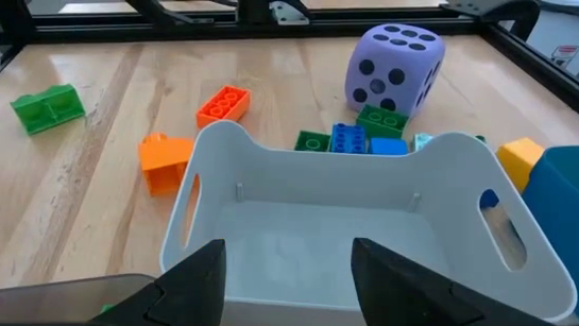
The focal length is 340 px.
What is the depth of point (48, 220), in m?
0.286
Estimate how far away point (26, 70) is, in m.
0.468
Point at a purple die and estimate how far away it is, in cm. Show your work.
Pixel: (397, 54)
Opposite edges: (384, 107), (405, 25)
Apparent span = √((405 - 384)² + (107 - 25)²) = 85 px
Actual span ≈ 9.0 cm
Distance from the camera = focal length · actual span / apparent span = 340 · 9.0 / 85 = 36.0 cm
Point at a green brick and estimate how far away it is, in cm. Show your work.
Pixel: (48, 107)
Opposite edges: (42, 92), (54, 126)
Apparent span = √((54 - 42)² + (126 - 92)²) = 36 px
Actual span ≈ 3.7 cm
Distance from the camera = focal length · actual span / apparent span = 340 · 3.7 / 36 = 34.9 cm
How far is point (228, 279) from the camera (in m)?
0.245
